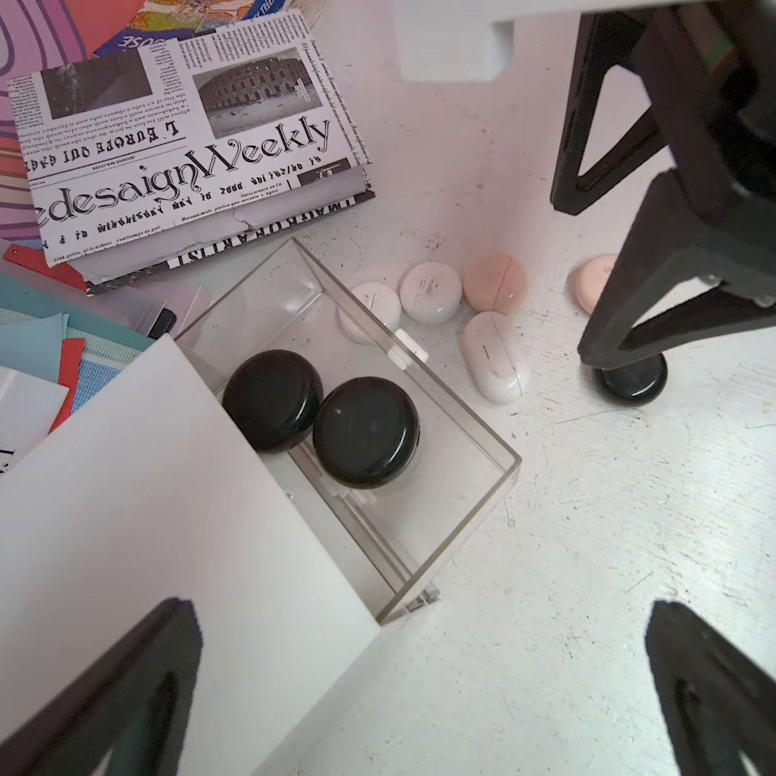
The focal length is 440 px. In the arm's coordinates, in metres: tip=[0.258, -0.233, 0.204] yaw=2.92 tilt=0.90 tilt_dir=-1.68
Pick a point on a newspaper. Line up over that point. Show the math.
Newspaper: pixel (175, 130)
Where the gripper would land: (486, 601)
Error right in the image: about -0.235 m
Error up in the image: about 0.330 m
Image right, in the arm's axes = (cos(yaw), sin(yaw)) = (cos(2.92), sin(2.92)) = (-0.976, 0.220)
Image up, in the arm's axes = (-sin(yaw), cos(yaw)) = (-0.220, -0.976)
Move = error right * image right + error up * image up = -0.235 * (-0.976, 0.220) + 0.330 * (-0.220, -0.976) = (0.157, -0.374) m
Target = tip + move = (0.258, -0.233) + (0.157, -0.374) = (0.415, -0.607) m
Length of the move = sqrt(0.157^2 + (-0.374)^2) = 0.406 m
Lined up before the move (within 0.02 m)? 0.406 >= 0.02, so no
